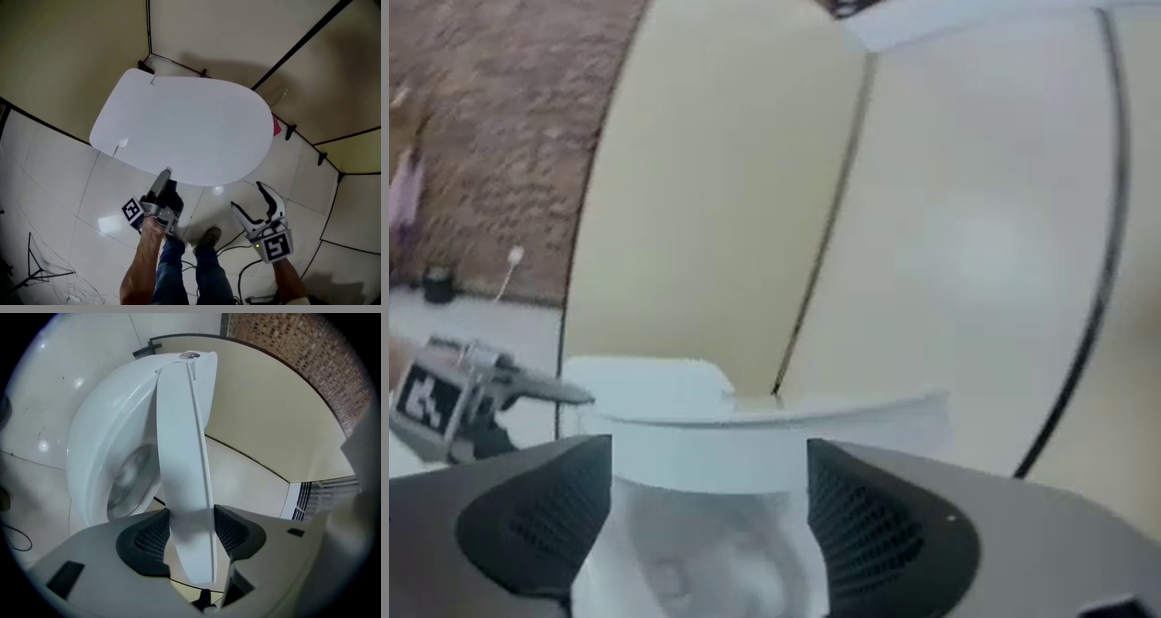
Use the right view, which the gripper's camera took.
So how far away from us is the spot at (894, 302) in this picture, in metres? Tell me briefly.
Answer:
That's 0.891 m.
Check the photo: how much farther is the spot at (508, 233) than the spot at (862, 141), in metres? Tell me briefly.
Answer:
The spot at (508, 233) sits 0.390 m further back.
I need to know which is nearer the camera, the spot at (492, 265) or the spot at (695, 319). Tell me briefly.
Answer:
The spot at (695, 319), I think.
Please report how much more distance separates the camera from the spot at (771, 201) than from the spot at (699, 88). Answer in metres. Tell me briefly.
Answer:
I'd say 0.256 m.
